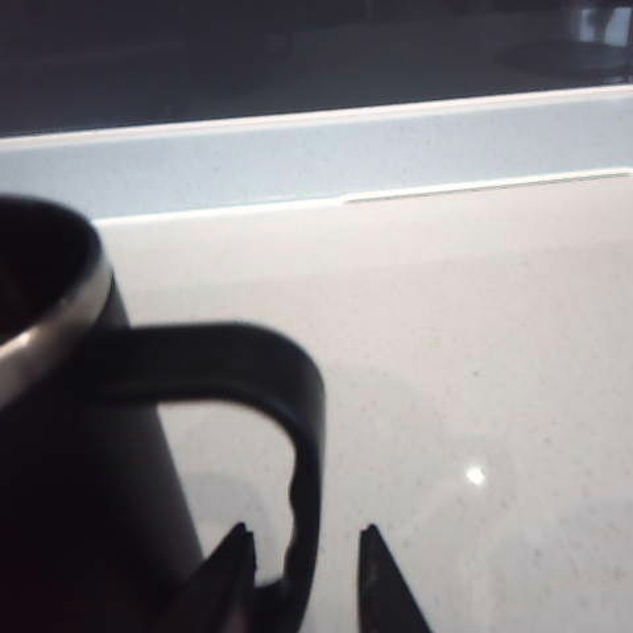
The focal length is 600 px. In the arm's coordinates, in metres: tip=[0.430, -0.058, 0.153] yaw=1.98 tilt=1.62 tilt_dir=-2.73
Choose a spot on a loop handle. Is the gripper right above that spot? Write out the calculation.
Loop handle: pixel (300, 408)
Going straight down, the gripper lands at: (310, 548)
Error right in the picture ≈ 0.002 m
Error up in the picture ≈ -0.001 m
Picture right, in the arm's axes = (cos(yaw), sin(yaw)) = (cos(1.98), sin(1.98)) = (-0.398, 0.917)
Picture up, in the arm's axes = (-sin(yaw), cos(yaw)) = (-0.917, -0.398)
Move = error right × picture right + error up × picture up = 0.002 × (-0.398, 0.917) + (-0.001) × (-0.917, -0.398) = (0.000, 0.002) m
Goal = tip + move = (0.430, -0.058) + (0.000, 0.002) = (0.430, -0.056) m
Distance to move = √(0.000² + 0.002²) = 0.002 m
Lined up (within 0.02 m)? 0.002 < 0.02, so yes
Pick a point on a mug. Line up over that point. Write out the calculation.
Mug: pixel (28, 437)
Going straight down, the gripper lands at: (310, 548)
Error right in the picture ≈ -0.031 m
Error up in the picture ≈ -0.008 m, ignoring height (the point only appears above the landing spot because of the viewpoint)
Picture right, in the arm's axes = (cos(yaw), sin(yaw)) = (cos(1.98), sin(1.98)) = (-0.398, 0.917)
Picture up, in the arm's axes = (-sin(yaw), cos(yaw)) = (-0.917, -0.398)
Move = error right × picture right + error up × picture up = -0.031 × (-0.398, 0.917) + (-0.008) × (-0.917, -0.398) = (0.020, -0.025) m
Goal = tip + move = (0.430, -0.058) + (0.020, -0.025) = (0.450, -0.083) m
Distance to move = √(0.020² + (-0.025)²) = 0.032 m
Already lined up (within 0.02 m)? 0.032 ≥ 0.02, so no
